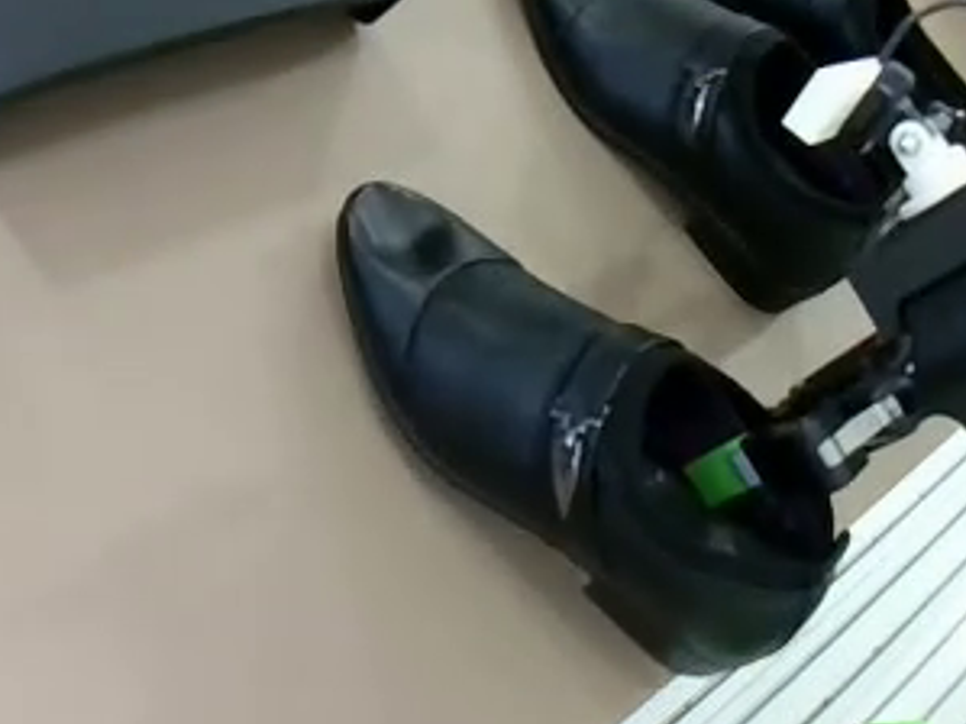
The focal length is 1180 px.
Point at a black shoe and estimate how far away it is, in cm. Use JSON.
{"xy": [567, 415], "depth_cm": 46.0}
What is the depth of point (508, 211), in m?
0.592
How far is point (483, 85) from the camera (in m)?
0.612
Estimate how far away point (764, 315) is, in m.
0.645
